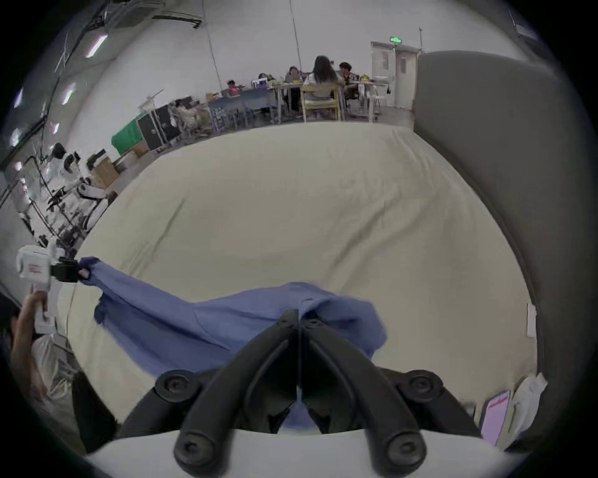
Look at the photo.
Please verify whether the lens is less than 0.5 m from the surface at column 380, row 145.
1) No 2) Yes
1)

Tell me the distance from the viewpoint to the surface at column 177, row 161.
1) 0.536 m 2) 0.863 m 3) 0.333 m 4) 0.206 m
2)

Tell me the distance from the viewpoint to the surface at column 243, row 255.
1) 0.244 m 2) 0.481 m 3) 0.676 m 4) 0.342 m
4)

